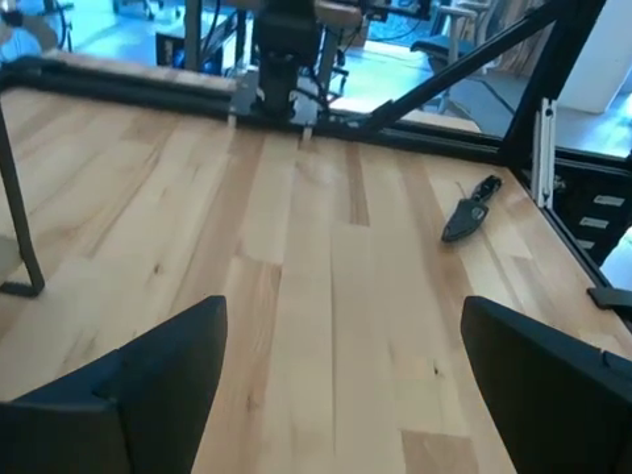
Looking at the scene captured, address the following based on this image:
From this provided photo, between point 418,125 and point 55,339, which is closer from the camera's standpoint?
point 55,339

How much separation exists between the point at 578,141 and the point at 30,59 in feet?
11.546

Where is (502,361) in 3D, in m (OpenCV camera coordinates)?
(0.039, 0.026, 0.088)

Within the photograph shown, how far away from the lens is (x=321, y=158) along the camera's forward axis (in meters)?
0.565

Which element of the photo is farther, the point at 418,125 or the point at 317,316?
the point at 418,125

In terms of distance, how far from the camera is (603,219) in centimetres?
68.4

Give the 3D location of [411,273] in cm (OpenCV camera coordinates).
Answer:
(9.0, 3.4, 40.1)

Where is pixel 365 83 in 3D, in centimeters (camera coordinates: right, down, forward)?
(36.5, -113.1, 315.8)

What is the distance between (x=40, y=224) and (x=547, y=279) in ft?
1.582

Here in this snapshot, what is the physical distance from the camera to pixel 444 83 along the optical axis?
581mm

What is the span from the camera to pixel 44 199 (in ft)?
1.306

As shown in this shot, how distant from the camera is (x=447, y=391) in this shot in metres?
0.299

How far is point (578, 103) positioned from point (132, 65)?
4.093 metres

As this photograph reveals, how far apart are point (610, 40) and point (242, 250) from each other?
4278 millimetres

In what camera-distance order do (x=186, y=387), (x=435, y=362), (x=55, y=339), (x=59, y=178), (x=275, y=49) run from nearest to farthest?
(x=186, y=387)
(x=55, y=339)
(x=435, y=362)
(x=59, y=178)
(x=275, y=49)

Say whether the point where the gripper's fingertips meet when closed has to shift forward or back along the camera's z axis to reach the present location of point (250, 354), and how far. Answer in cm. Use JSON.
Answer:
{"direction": "forward", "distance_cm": 18.9}

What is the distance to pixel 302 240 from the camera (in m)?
0.413

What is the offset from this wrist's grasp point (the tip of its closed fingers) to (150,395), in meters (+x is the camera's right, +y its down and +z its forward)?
(-0.035, 0.004, -0.045)

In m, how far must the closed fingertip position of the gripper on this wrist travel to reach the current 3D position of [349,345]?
0.219

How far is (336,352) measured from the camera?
31.2cm

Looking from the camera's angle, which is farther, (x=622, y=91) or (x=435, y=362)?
(x=622, y=91)

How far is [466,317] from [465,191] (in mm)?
484

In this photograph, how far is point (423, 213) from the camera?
0.493 metres

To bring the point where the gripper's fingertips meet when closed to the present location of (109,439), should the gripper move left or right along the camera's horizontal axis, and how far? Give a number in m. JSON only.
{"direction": "left", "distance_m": 0.036}

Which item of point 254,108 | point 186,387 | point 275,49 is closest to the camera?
point 186,387

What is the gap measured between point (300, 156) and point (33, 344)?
372mm

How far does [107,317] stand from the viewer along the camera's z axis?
0.990ft
